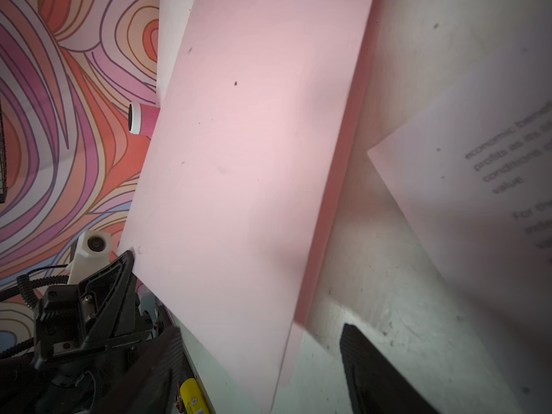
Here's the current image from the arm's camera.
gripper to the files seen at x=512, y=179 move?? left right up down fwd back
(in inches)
3.8 inches right, 2.2 inches up and 0.8 inches forward
